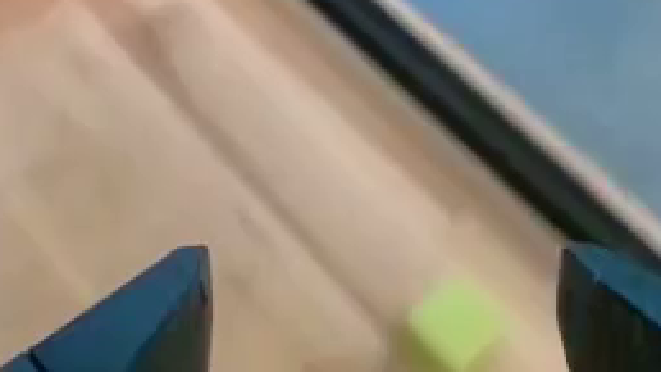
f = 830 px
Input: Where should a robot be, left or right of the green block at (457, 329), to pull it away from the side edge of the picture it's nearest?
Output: left
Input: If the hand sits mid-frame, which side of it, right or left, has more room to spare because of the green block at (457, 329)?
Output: left
